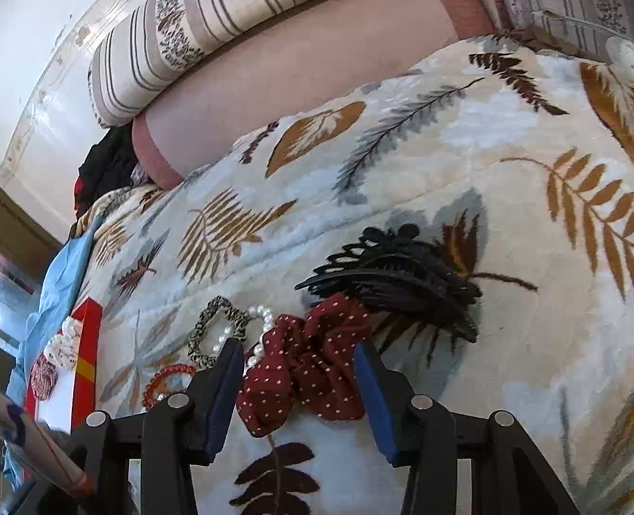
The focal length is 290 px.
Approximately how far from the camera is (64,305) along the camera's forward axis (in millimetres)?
452

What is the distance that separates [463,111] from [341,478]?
1.061 feet

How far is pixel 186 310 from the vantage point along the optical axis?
10.15 inches

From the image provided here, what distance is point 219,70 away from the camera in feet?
1.387

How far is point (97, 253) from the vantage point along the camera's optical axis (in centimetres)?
51.1

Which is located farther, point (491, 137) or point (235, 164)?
point (235, 164)

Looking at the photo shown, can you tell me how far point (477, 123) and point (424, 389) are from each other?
236 mm

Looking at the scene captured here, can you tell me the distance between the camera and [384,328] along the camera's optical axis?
0.164 meters

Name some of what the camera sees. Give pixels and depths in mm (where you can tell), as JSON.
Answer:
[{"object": "maroon dotted scrunchie", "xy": [303, 383], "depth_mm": 134}, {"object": "pearl string", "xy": [267, 326]}]

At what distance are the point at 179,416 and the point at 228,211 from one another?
0.951 feet

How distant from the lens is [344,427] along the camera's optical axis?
134 millimetres

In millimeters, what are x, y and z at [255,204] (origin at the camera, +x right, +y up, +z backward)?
(-67, 58, -307)

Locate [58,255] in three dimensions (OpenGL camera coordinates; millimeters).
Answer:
(-760, 17, -602)

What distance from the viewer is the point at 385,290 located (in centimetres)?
15.3

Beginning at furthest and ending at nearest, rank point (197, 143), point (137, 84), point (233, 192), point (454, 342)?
point (197, 143), point (137, 84), point (233, 192), point (454, 342)

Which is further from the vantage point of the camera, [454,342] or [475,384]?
[454,342]

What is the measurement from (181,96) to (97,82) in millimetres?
229

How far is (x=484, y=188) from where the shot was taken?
0.182m
